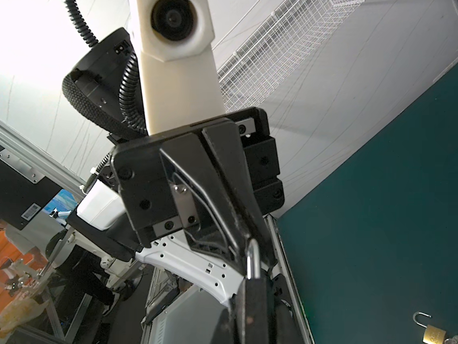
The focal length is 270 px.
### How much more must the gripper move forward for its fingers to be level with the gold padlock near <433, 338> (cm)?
Looks like 17.7 centimetres.

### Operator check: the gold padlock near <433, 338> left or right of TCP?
right

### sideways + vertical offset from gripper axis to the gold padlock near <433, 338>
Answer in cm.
Move the gripper 25.2 centimetres to the right and 28.7 centimetres down.

